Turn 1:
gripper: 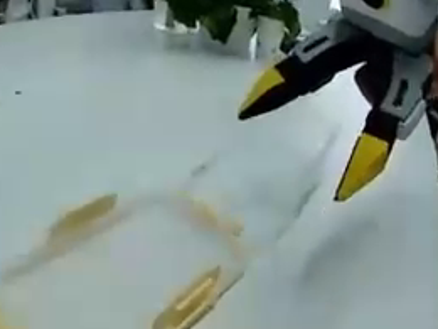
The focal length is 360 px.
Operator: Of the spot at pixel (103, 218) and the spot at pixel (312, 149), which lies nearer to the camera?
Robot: The spot at pixel (103, 218)
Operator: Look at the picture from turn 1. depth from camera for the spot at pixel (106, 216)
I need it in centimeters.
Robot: 27 cm
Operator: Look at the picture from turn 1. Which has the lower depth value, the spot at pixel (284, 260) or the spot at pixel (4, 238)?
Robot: The spot at pixel (4, 238)
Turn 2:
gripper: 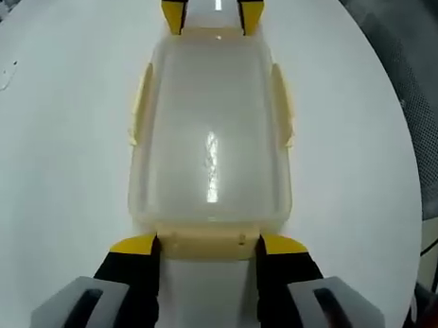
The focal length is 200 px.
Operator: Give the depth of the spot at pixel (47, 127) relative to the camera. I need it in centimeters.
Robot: 15 cm
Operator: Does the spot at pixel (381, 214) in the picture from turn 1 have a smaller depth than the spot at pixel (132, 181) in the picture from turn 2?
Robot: No
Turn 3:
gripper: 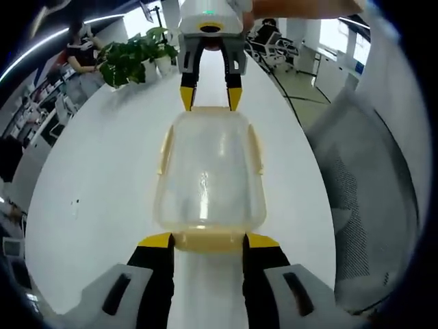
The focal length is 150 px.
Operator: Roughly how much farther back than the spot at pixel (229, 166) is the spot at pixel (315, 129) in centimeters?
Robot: 8 cm
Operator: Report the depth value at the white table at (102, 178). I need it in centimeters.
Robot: 29 cm
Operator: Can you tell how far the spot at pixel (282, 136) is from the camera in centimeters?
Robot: 31 cm
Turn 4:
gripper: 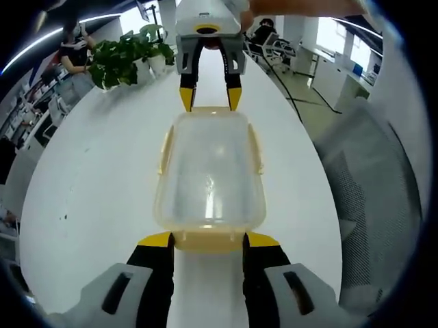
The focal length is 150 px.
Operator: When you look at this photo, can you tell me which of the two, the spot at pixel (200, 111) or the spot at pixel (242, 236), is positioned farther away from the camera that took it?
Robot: The spot at pixel (200, 111)
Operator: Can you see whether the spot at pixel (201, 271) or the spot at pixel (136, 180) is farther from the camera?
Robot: The spot at pixel (136, 180)
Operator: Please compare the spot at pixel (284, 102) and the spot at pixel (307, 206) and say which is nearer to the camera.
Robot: The spot at pixel (307, 206)
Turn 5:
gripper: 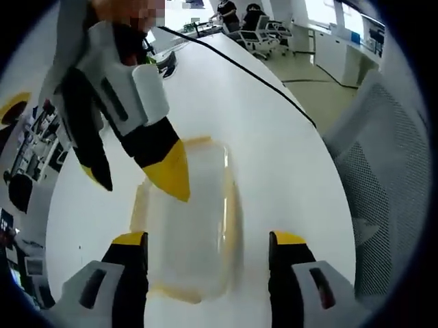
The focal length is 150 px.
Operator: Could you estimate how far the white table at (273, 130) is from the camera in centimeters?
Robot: 25 cm
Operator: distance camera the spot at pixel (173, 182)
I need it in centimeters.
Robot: 9 cm
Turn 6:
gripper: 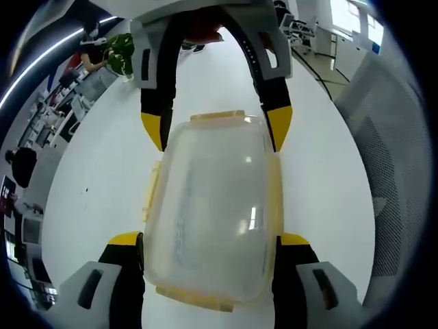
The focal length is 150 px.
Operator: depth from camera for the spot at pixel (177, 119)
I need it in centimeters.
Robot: 29 cm
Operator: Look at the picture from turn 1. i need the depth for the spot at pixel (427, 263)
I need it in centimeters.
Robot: 31 cm
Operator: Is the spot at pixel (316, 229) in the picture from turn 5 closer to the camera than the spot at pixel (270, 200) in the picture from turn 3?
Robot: Yes
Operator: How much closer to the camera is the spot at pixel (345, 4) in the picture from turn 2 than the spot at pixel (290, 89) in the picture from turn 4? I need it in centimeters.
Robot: 180 cm
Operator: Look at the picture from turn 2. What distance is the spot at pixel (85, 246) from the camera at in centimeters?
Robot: 12 cm
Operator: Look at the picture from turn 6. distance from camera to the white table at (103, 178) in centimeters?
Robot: 27 cm
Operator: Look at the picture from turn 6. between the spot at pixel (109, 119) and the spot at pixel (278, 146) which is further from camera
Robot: The spot at pixel (109, 119)
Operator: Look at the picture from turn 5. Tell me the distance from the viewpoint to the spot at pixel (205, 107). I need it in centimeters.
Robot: 34 cm
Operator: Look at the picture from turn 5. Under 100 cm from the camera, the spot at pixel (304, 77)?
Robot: No
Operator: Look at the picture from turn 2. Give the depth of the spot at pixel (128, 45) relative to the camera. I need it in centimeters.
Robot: 17 cm
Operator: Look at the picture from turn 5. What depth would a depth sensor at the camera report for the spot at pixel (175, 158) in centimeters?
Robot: 8 cm
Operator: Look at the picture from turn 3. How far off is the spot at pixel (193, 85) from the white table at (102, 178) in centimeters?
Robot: 31 cm
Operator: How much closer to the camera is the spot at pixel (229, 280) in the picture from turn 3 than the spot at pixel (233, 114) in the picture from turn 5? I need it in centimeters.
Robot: 14 cm
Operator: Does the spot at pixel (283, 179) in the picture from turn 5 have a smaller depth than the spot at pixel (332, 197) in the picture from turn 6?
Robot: No
